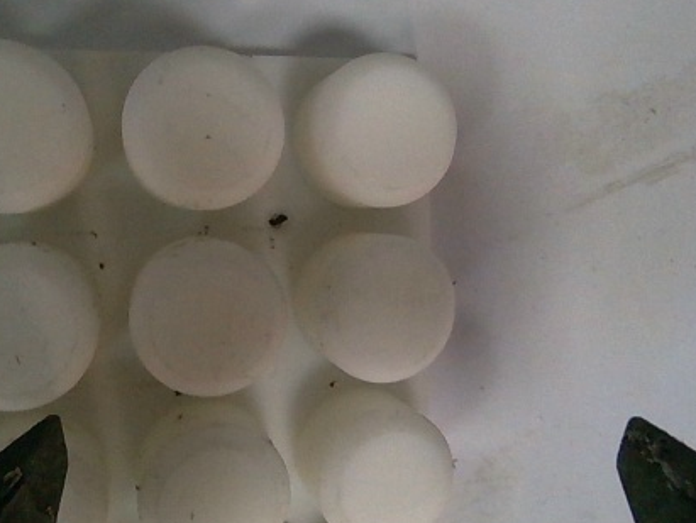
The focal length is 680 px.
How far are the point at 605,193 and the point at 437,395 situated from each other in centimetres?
6.1

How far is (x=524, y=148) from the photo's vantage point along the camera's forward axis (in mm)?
156

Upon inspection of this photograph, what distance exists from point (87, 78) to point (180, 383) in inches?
2.30

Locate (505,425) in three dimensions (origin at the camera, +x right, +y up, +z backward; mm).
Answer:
(36, -38, -159)

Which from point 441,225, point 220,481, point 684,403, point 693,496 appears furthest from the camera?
point 684,403

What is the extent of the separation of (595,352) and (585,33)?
0.241 feet

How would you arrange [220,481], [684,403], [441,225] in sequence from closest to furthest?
[220,481]
[441,225]
[684,403]

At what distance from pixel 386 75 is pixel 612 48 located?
0.218ft

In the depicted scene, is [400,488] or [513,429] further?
[513,429]

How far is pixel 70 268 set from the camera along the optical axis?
10.7 centimetres

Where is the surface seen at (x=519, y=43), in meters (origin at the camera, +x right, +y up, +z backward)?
(0.037, 0.048, -0.153)

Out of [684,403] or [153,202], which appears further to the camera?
[684,403]

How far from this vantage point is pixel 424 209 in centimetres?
14.6

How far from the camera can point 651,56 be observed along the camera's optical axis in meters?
0.164

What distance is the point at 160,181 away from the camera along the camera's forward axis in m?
0.108

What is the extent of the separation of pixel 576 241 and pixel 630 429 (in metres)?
0.066

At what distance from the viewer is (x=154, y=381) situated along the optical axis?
0.126 meters

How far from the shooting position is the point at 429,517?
0.425ft

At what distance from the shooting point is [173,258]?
11.1 centimetres

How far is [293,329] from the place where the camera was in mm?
136

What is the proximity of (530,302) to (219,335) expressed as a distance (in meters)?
0.079

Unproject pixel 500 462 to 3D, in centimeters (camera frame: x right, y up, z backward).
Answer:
(3.5, -4.7, -16.0)

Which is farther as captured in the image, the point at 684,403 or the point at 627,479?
the point at 684,403
